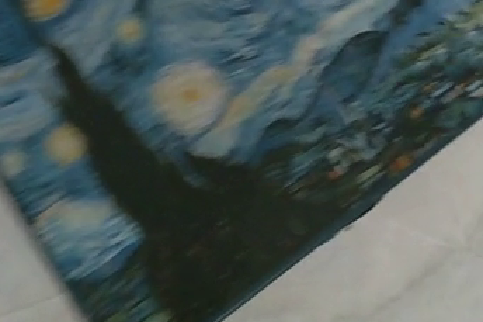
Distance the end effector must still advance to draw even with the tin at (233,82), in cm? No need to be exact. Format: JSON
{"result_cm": 9}

